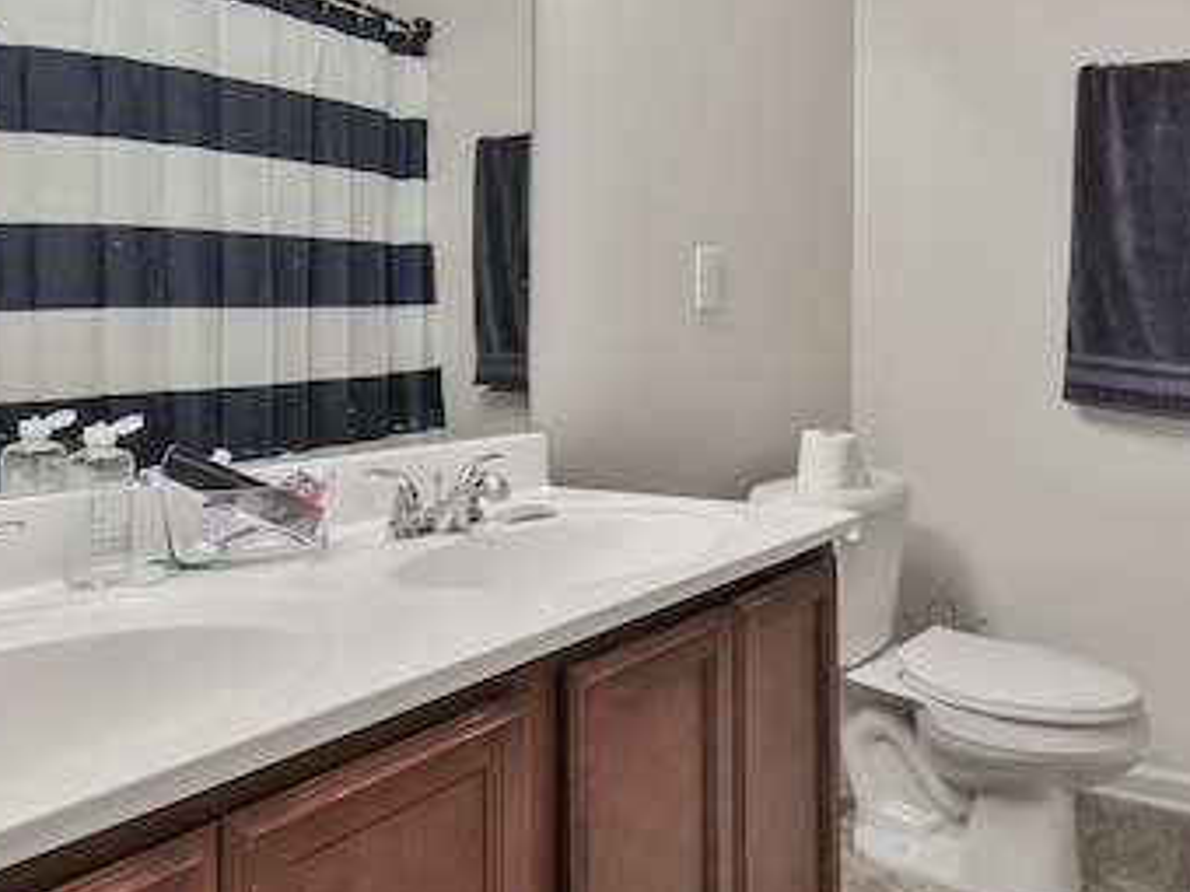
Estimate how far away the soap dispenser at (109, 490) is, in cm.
108.3
